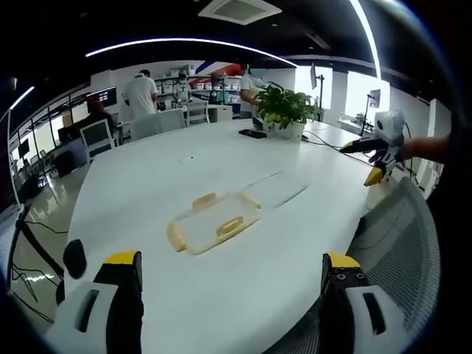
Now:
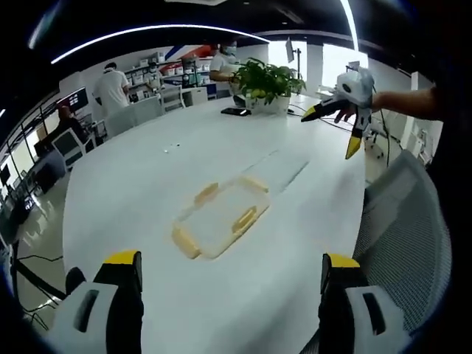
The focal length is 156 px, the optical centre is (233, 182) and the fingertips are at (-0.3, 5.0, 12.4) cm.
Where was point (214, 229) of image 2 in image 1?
[203, 231]
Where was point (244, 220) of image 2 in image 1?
[229, 226]
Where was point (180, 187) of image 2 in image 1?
[184, 193]
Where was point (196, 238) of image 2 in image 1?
[186, 236]
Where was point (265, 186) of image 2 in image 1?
[258, 203]
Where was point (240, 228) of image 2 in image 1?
[224, 234]
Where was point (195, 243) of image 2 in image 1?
[184, 238]
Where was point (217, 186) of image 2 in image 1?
[214, 195]
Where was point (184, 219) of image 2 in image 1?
[181, 219]
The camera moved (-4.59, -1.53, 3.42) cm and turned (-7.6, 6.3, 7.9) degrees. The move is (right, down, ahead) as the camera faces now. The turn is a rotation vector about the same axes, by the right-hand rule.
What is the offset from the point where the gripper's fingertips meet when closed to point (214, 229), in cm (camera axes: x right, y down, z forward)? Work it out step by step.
Same point in image 1: (203, 231)
Lens distortion: small
With the camera's turn undone = (203, 231) rotated by (7.6, -6.3, -7.9) degrees = (192, 215)
Parallax in x = 192 - 214 = -22 px
Pixels from centre = 192 - 233 = -41 px
Depth = (focal length * move right - pixels from centre * move ahead) / parallax = (156 * (-4.59) - (-41) * 3.42) / (-22) = (-716.04 - (-140.22)) / (-22) = -575.82 / (-22) = 26.2 cm
Right of the camera ≈ -3.4 cm
Down from the camera ≈ 8.2 cm
From the fingertips = (right, down, depth) - fingertips = (-3.4, 8.2, 26.2) - (-0.3, 5.0, 12.4) = (-3.1, 3.2, 13.8) cm
Between the fingers? no
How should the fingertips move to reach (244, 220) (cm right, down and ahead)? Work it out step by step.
Same point in image 1: (229, 226)
Lens distortion: small
With the camera's turn undone = (229, 226) rotated by (7.6, -6.3, -7.9) degrees = (217, 206)
Parallax in x = 217 - 244 = -27 px
Pixels from centre = 217 - 233 = -16 px
Depth = (focal length * move right - pixels from centre * move ahead) / parallax = (156 * (-4.59) - (-16) * 3.42) / (-27) = (-716.04 - (-54.72)) / (-27) = -661.32 / (-27) = 24.5 cm
Right of the camera = (x - centre x) * depth / focal length = (244 - 233) * 24.5 / 156 = 1.7 cm
Down from the camera = (y - centre y) * depth / focal length = (220 - 182) * 24.5 / 156 = 6.0 cm
From the fingertips = (right, down, depth) - fingertips = (1.7, 6.0, 24.5) - (-0.3, 5.0, 12.4) = (2.0, 1.0, 12.1) cm
Between the fingers? no
